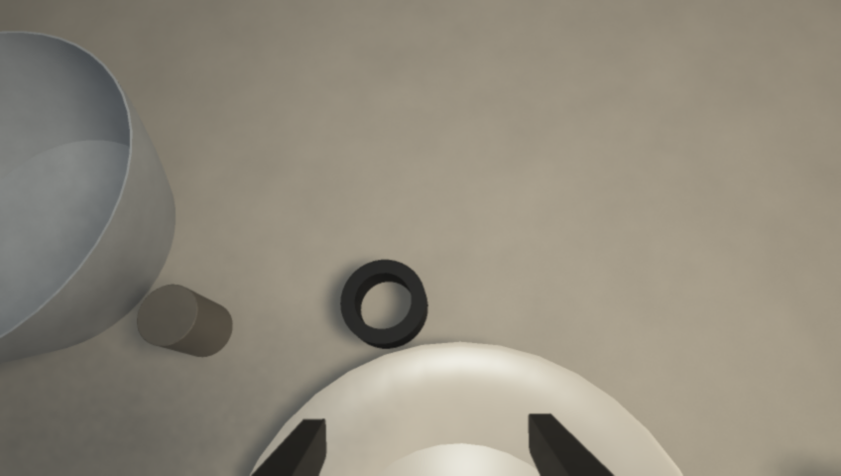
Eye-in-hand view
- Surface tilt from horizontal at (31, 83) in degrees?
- 74°
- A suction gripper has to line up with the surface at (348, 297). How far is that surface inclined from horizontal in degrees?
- 0°
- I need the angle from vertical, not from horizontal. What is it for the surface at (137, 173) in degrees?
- 9°
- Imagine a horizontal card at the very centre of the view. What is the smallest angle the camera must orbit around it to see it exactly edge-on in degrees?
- 69°
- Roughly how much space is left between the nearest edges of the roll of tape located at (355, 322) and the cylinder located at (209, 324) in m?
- 0.070 metres
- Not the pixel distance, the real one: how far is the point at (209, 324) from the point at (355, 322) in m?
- 0.079 metres
